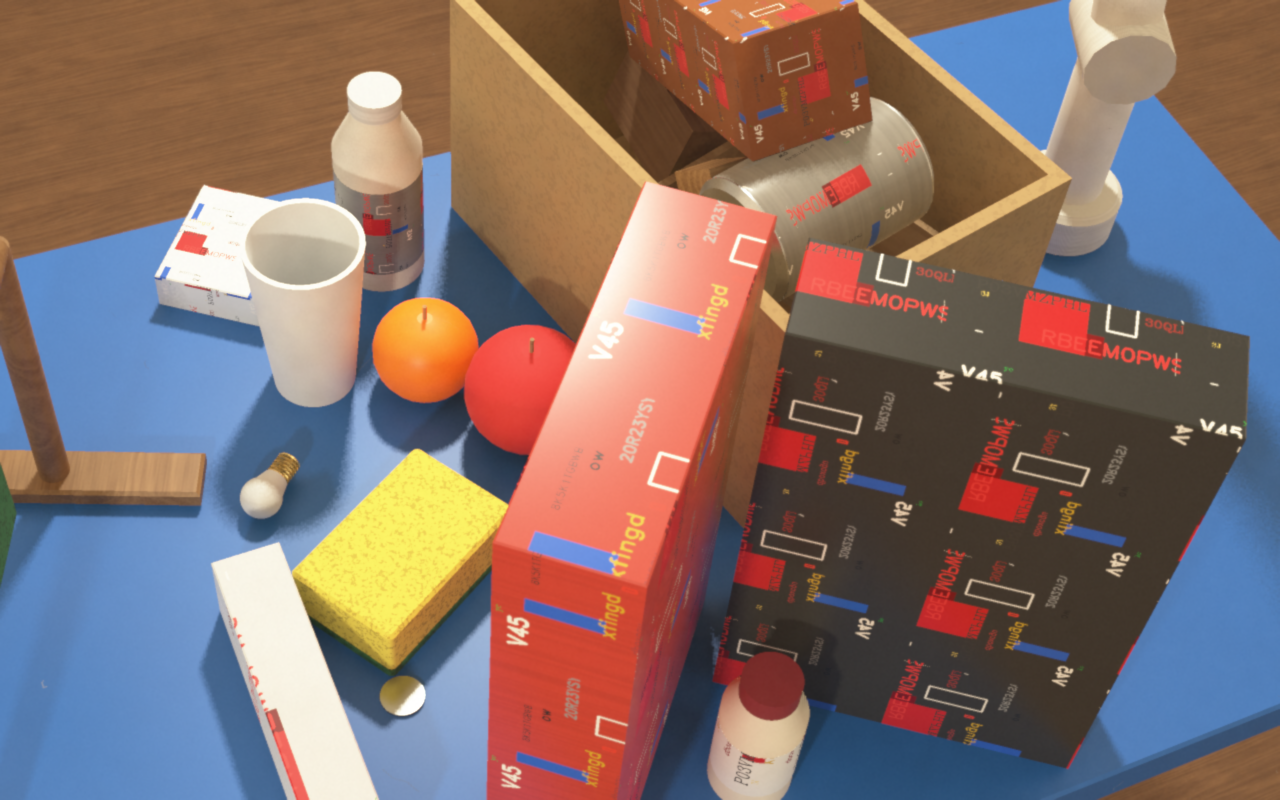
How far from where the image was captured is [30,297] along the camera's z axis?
1118 millimetres

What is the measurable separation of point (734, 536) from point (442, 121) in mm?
1370

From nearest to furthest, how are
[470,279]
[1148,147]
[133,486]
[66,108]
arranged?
[133,486]
[470,279]
[1148,147]
[66,108]

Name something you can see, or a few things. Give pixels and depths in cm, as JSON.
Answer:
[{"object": "coin", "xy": [402, 696], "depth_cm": 96.8}, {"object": "can", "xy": [834, 190], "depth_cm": 96.7}]

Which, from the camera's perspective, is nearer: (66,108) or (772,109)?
(772,109)

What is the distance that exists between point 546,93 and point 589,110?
18.4 cm

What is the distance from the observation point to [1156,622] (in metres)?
1.034

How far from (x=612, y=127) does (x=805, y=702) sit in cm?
46.6

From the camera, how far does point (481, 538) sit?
988mm

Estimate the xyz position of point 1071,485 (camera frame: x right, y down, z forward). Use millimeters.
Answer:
(184, 36, 799)

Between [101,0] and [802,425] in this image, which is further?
[101,0]

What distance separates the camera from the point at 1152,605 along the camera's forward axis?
850 mm

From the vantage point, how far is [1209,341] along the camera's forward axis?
2.568 ft

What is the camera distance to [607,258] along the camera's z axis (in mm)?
1043

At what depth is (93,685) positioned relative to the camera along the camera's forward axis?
961 mm

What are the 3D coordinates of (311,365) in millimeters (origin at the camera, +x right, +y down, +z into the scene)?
(-184, -19, 1048)

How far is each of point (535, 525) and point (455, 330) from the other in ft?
1.301

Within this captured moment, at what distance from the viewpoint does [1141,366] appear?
0.771m
